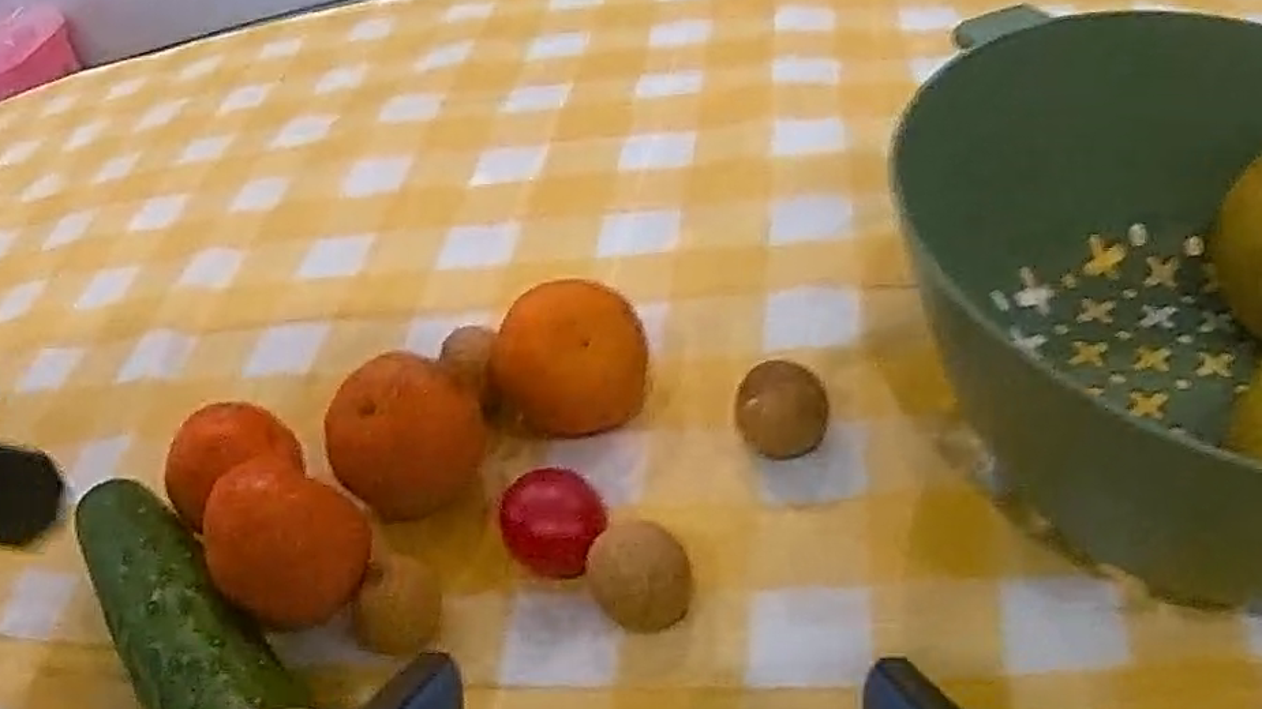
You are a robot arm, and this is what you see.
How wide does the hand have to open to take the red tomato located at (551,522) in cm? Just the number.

2.8

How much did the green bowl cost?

Can't tell from the photo

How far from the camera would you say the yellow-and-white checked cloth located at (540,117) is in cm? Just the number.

44.1

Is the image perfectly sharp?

No, it looks somewhat soft and smeary, with fine detail lost.

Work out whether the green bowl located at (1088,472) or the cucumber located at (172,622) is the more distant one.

cucumber

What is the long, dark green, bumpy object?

A cucumber

